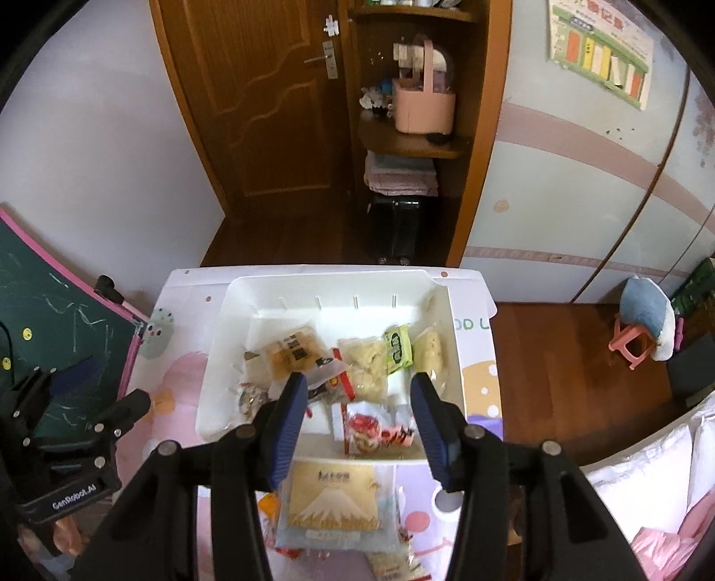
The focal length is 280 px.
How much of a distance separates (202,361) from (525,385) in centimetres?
114.5

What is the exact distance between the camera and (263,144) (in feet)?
3.814

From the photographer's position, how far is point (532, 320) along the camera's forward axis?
1.119m

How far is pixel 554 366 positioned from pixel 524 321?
26.6 cm

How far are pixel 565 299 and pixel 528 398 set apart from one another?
1.889 feet

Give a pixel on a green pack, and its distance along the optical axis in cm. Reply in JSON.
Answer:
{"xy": [398, 349], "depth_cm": 36.4}

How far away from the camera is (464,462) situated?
65 mm

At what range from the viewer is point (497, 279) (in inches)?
40.52

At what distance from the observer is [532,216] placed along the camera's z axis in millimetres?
730

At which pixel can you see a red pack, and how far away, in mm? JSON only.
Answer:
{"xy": [371, 429], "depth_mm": 274}

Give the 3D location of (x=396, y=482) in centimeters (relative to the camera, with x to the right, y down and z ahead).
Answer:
(4.9, 22.4, 29.8)

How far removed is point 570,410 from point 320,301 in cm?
118.8

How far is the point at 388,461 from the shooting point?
24.5 cm

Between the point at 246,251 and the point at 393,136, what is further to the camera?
the point at 246,251

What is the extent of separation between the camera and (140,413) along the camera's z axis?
12.5 centimetres

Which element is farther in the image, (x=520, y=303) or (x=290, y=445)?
(x=520, y=303)

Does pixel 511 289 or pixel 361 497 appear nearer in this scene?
pixel 361 497

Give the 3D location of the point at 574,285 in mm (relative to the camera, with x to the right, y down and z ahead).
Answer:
(1033, -107, 1009)

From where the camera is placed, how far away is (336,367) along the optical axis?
1.096ft
